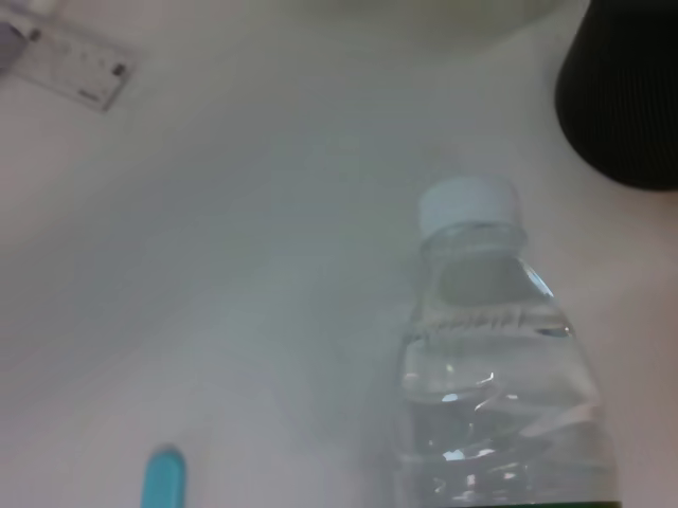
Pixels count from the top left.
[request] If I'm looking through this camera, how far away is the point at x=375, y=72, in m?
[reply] 0.281 m
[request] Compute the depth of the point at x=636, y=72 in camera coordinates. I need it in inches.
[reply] 8.1 in
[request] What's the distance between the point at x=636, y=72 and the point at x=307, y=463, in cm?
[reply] 17.6 cm
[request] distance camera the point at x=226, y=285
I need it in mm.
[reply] 262 mm
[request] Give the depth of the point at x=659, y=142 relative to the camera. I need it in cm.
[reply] 22.8 cm
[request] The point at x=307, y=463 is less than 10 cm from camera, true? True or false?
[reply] false
